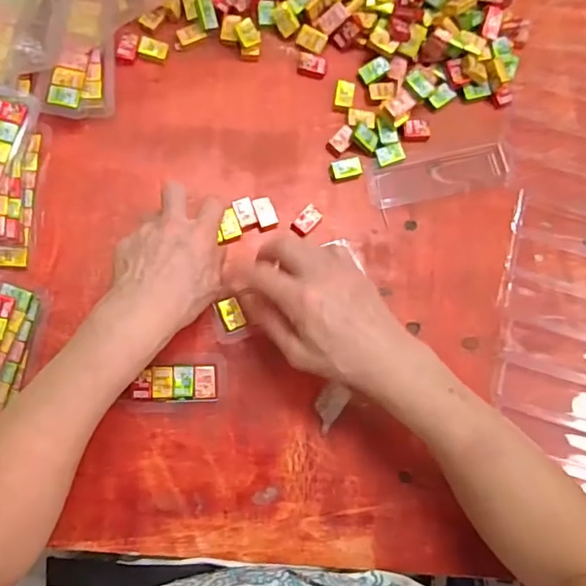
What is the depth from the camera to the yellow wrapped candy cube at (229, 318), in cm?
43.2
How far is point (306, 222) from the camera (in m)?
0.448
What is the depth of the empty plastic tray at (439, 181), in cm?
46.8
